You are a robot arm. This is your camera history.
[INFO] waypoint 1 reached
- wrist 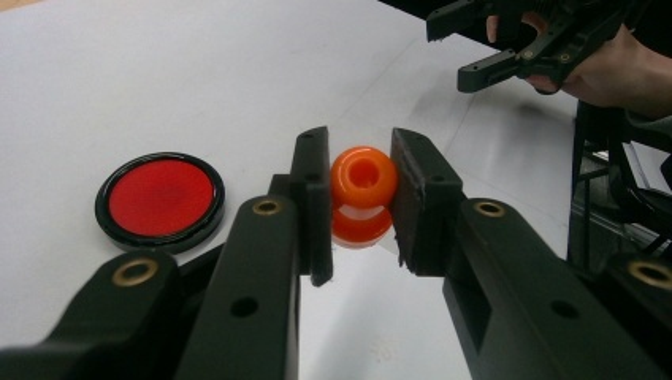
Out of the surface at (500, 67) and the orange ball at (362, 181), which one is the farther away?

surface at (500, 67)

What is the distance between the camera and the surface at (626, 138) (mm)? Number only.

840

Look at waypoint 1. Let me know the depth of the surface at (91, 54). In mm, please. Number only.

281

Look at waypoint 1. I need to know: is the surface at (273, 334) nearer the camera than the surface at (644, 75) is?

yes

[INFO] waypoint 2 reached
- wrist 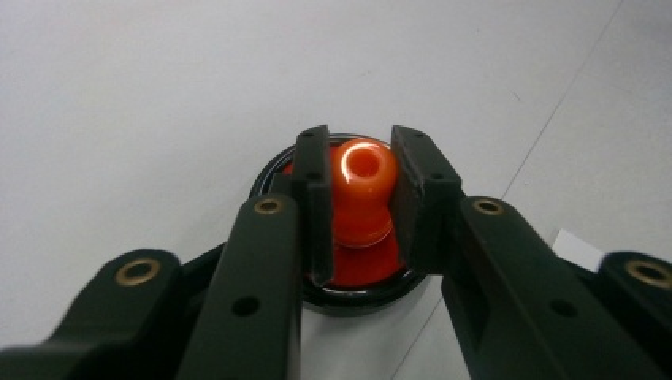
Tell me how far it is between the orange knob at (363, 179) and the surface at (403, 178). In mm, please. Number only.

11

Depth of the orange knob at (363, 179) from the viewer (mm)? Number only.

94

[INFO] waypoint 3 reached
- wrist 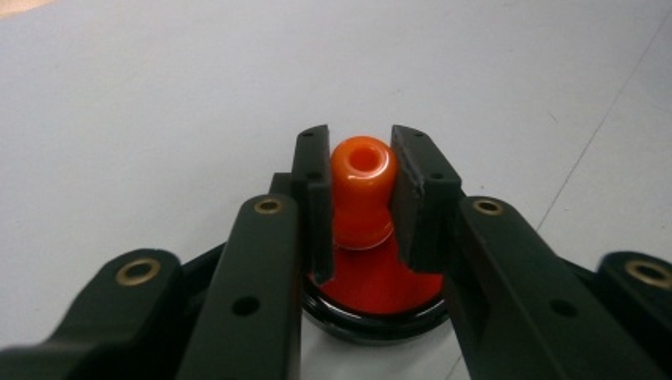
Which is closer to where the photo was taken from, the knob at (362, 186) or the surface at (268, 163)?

knob at (362, 186)

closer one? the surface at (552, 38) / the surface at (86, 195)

surface at (86, 195)

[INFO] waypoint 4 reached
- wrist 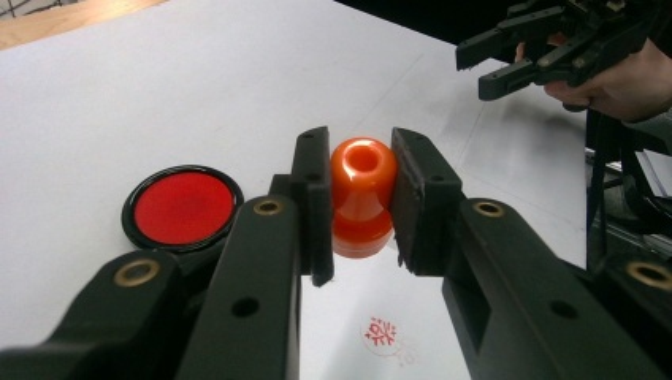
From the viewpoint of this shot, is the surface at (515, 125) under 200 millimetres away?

no

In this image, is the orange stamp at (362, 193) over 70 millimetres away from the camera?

yes

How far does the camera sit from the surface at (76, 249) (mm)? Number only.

189

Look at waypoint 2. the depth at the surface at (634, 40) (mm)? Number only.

206

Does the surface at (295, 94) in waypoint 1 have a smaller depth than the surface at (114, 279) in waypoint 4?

no

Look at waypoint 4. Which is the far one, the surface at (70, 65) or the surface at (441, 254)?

surface at (70, 65)

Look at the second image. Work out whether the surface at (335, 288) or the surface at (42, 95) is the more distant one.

surface at (42, 95)

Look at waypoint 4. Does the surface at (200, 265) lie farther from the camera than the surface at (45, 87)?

no

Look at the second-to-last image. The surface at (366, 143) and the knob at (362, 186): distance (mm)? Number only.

13

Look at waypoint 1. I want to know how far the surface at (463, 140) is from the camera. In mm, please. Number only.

306

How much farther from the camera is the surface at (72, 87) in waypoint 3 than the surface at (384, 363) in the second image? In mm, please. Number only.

63

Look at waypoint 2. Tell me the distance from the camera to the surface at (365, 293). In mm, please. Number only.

103

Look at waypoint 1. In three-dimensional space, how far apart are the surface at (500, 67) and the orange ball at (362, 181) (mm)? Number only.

199

